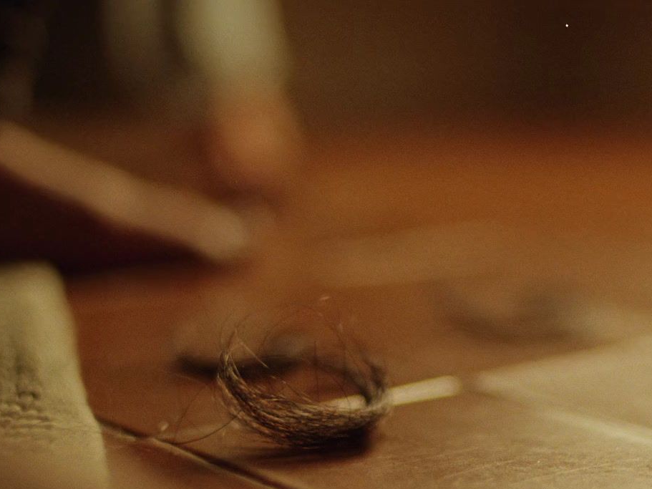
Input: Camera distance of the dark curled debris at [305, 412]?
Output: 17.2 inches
